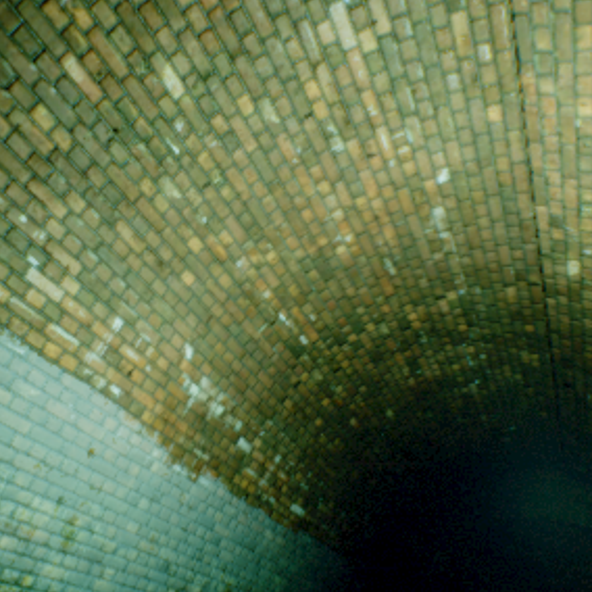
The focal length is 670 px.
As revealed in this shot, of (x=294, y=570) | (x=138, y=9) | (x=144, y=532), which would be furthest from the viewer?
(x=294, y=570)

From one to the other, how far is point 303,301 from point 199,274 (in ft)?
3.86

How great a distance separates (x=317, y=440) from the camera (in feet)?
22.7

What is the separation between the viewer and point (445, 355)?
276 inches

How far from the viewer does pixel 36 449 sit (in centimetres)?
378

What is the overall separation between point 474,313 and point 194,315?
2.84 metres

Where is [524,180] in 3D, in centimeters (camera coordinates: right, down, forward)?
(147, -74, 478)

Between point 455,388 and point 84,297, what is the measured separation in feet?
16.3

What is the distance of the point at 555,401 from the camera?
7.91 m

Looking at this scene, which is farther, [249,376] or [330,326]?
[330,326]

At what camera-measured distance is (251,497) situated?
20.2ft

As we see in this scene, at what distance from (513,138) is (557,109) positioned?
473 mm

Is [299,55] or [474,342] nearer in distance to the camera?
[299,55]

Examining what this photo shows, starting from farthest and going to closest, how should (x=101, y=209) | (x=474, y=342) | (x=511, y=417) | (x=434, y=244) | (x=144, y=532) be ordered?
(x=511, y=417), (x=474, y=342), (x=434, y=244), (x=144, y=532), (x=101, y=209)

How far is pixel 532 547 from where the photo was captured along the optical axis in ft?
32.8

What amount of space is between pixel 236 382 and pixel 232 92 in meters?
2.44

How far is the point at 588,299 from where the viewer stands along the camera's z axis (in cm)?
558

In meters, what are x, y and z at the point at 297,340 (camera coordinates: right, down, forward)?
(-0.03, 0.40, 5.76)

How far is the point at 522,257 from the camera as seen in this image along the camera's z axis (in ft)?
18.3

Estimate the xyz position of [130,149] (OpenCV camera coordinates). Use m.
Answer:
(-0.95, -0.82, 3.70)

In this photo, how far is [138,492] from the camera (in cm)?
470

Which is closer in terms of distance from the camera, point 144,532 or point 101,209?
point 101,209

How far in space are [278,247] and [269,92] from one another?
4.12 ft
